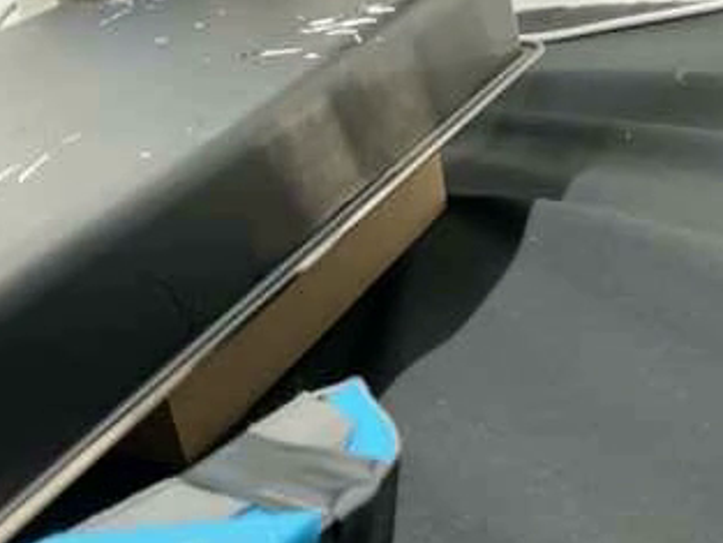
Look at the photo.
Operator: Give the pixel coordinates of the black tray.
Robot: (49,179)
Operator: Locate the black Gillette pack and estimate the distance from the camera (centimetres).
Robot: I don't see any black Gillette pack in this image.
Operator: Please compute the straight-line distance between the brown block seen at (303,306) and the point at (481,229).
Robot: A straight line from the brown block seen at (303,306) to the point at (481,229) would be 10.5 cm long.
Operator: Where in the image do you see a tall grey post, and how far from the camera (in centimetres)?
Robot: This image doesn't seem to have a tall grey post in it.
